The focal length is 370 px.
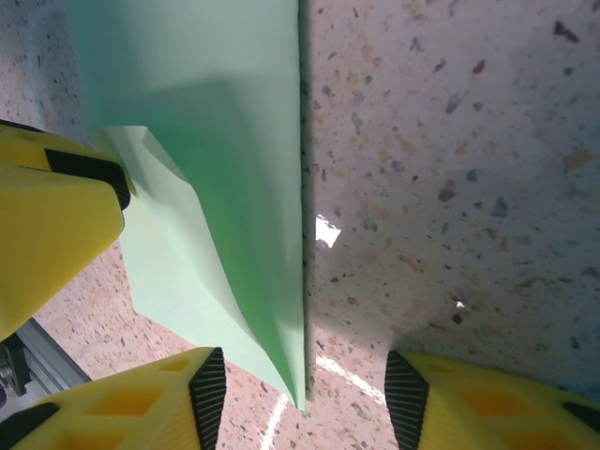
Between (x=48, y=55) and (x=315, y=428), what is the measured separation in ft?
0.559

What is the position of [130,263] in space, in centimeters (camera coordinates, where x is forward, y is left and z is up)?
(15.5, 7.2, -1.5)

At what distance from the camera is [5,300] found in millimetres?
75

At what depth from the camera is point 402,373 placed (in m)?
0.081

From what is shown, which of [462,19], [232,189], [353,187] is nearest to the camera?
[462,19]

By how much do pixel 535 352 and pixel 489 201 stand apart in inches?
1.25

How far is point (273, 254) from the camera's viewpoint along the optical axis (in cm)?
10.3

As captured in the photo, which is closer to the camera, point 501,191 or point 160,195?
point 501,191

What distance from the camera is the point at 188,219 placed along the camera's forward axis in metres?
0.117

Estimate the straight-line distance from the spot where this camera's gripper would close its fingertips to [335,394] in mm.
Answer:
22

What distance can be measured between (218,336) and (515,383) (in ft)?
0.314

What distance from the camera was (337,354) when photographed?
0.335 ft

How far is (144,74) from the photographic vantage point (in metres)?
0.112

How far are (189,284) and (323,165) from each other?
2.95 inches

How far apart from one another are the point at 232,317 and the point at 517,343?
0.275 feet

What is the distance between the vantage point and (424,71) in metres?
0.067

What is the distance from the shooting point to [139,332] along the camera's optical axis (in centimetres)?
17.1

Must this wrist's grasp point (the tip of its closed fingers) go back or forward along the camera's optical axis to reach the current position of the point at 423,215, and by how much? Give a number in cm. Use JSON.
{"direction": "back", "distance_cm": 1.7}

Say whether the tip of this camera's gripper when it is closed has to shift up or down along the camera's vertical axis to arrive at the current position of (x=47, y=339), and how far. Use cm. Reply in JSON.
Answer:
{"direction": "down", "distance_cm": 4.9}

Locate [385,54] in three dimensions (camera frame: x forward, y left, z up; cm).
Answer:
(7.0, -1.6, 3.4)

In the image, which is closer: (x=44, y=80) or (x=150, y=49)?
(x=150, y=49)

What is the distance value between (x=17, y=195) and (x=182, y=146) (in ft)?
0.152

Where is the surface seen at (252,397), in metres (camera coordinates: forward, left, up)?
(0.133, 0.018, -0.061)

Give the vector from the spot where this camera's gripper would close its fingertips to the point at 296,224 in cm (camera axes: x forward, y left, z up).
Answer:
(0.2, 0.3, 3.6)

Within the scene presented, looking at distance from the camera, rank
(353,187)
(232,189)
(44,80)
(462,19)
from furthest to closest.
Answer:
(44,80)
(232,189)
(353,187)
(462,19)

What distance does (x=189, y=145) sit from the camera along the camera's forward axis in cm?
10.9

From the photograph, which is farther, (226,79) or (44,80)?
(44,80)
